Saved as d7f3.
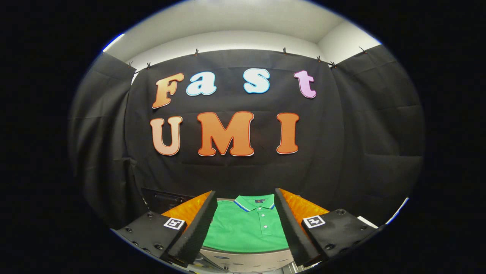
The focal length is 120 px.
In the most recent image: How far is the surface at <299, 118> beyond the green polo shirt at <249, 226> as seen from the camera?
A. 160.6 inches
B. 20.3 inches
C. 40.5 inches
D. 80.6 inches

B. 20.3 inches

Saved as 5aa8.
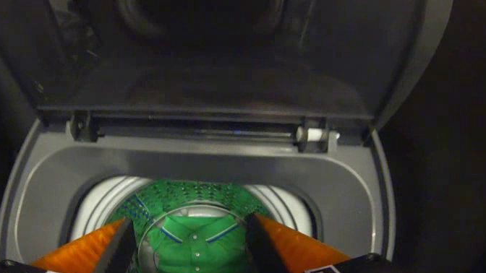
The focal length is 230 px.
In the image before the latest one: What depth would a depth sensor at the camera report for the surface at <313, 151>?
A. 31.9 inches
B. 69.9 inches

A. 31.9 inches

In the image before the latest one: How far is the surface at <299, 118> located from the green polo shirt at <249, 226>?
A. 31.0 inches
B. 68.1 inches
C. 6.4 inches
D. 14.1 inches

A. 31.0 inches

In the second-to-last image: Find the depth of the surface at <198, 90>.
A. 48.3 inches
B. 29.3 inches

B. 29.3 inches

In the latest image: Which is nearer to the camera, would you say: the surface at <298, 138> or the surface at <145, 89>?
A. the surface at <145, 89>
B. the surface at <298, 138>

A. the surface at <145, 89>

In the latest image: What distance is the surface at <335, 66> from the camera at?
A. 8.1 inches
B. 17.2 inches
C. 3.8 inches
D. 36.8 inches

A. 8.1 inches

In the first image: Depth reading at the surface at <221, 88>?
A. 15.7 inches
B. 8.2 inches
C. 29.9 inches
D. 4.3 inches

C. 29.9 inches

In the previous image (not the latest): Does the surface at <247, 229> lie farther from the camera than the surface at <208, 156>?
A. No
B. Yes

A. No

